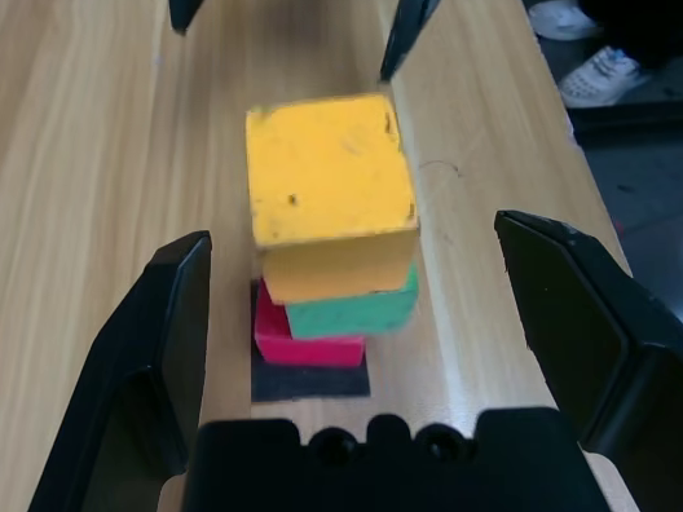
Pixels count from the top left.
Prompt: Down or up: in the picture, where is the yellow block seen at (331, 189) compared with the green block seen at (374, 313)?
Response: Up.

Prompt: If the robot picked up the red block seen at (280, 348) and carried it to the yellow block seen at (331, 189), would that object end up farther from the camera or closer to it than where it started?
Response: Closer.

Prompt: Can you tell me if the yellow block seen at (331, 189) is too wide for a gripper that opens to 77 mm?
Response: Nope.

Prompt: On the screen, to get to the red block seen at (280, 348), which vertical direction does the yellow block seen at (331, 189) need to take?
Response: Down.

